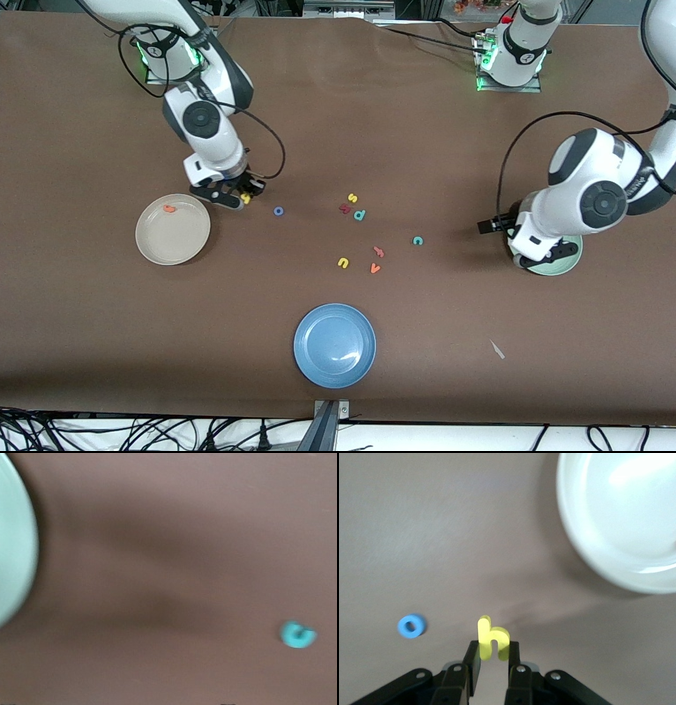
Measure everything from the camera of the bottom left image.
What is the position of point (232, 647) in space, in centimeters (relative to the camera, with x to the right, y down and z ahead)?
(5.8, 6.3, 31.7)

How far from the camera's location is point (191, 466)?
263mm

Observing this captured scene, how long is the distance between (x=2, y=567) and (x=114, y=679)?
146 mm

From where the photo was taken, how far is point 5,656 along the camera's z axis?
0.311m

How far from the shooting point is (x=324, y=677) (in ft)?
1.091

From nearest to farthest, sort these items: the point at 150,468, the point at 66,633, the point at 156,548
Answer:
the point at 150,468 < the point at 156,548 < the point at 66,633

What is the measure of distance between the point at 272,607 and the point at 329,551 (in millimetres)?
65

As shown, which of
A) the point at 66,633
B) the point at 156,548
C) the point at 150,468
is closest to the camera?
the point at 150,468

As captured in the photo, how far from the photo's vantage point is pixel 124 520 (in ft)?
0.898

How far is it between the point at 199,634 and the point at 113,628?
3.08 inches

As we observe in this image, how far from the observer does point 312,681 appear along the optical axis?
33.4 cm

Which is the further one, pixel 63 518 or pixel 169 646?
pixel 169 646

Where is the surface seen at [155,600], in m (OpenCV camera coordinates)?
(-0.012, 0.019, 0.298)

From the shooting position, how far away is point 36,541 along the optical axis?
25.0cm

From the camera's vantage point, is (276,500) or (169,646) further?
(169,646)

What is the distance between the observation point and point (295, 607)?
30.7 centimetres

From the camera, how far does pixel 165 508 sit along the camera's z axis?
27.2 cm

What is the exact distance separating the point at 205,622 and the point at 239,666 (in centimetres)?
5.8

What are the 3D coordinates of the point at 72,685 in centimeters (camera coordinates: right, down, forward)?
(-9.3, 10.4, 32.5)

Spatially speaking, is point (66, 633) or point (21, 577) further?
point (66, 633)

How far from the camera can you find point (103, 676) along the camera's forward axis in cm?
32.3

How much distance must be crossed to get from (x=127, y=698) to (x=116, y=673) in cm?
3.1

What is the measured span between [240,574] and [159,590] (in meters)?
0.069
